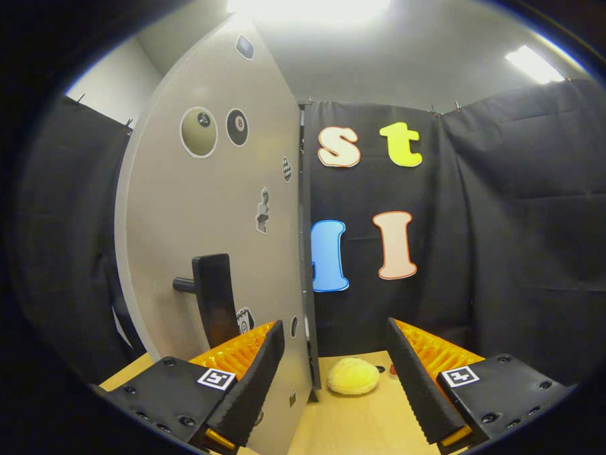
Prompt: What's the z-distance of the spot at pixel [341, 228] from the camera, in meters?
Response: 0.849 m

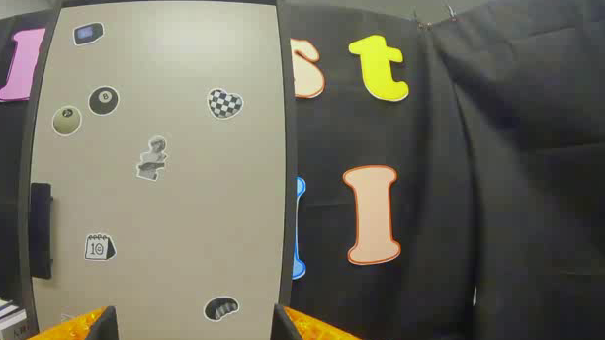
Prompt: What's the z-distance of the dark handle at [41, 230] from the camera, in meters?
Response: 0.302 m

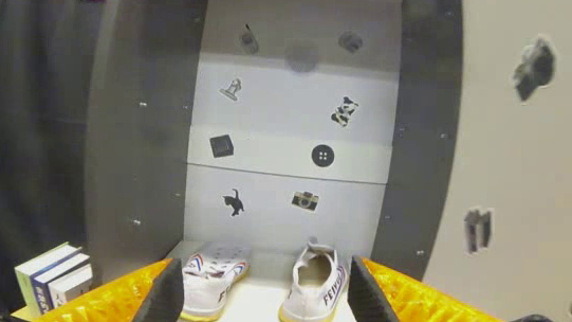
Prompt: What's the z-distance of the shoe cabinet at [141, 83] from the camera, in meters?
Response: 0.351 m

